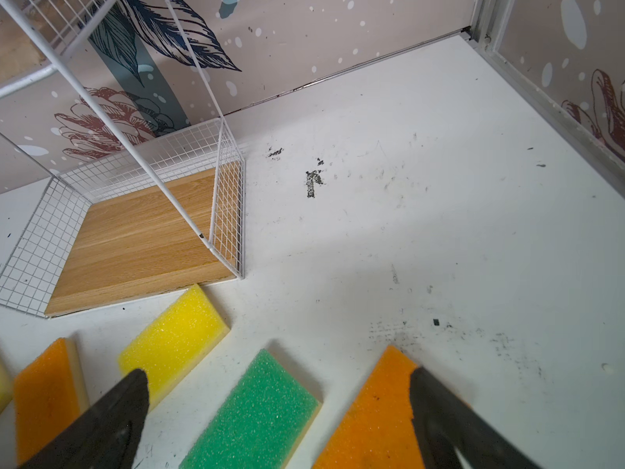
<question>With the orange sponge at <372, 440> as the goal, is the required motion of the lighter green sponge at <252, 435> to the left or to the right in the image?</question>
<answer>Right</answer>
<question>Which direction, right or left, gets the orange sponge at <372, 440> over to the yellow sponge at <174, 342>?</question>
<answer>Left</answer>
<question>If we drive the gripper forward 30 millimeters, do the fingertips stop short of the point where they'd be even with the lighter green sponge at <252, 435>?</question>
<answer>Yes</answer>
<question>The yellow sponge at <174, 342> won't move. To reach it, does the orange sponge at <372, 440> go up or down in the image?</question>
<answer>Up</answer>
